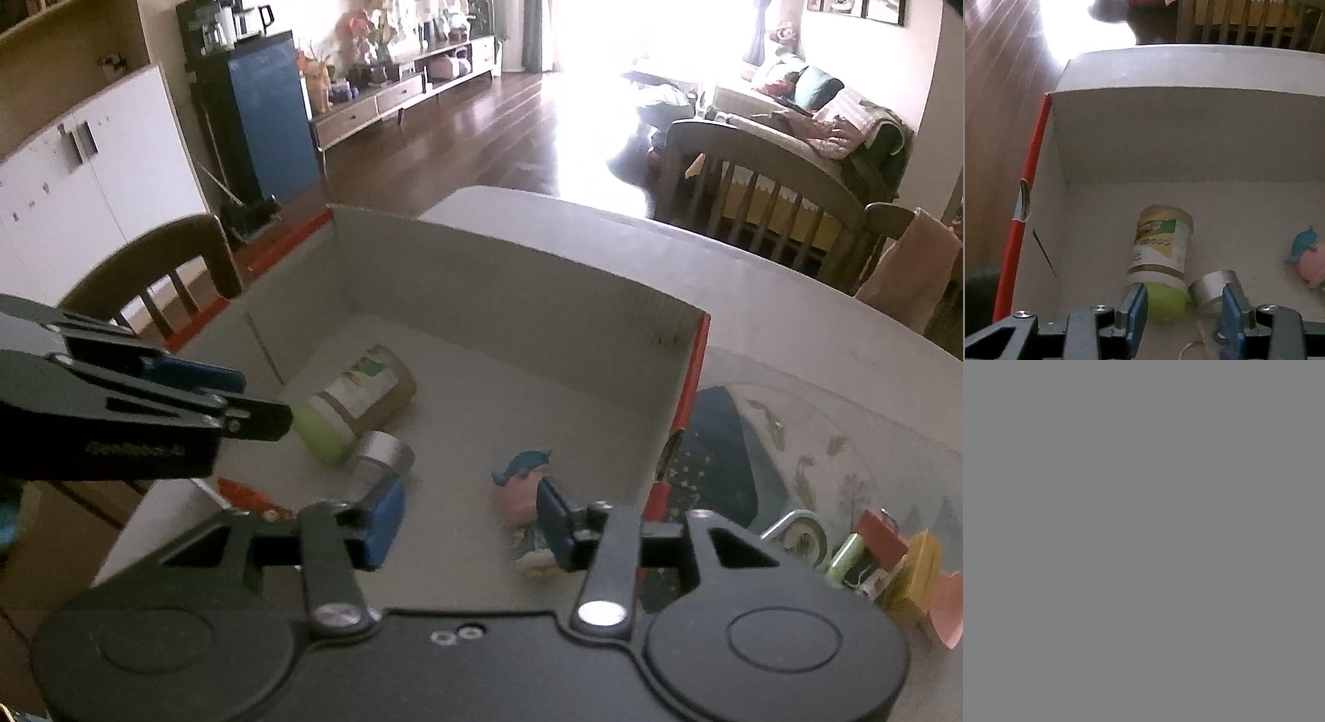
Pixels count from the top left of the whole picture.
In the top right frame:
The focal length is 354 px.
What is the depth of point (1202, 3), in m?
1.651
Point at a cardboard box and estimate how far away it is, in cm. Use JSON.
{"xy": [1203, 138], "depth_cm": 30.2}
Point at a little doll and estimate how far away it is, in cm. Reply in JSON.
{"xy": [1323, 263], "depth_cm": 27.6}
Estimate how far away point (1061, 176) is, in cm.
29.9
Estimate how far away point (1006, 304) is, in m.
0.155
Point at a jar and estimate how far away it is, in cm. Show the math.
Location: (1162, 252)
Edge pixels: (1157, 322), (1162, 205)
Size in the image = sqrt((1162 - 1157)^2 + (322 - 205)^2) = 117 px
Actual size ≈ 8.8 cm
Distance from the camera = focal length * actual size / size in the image = 354 * 8.8 / 117 = 26.6 cm
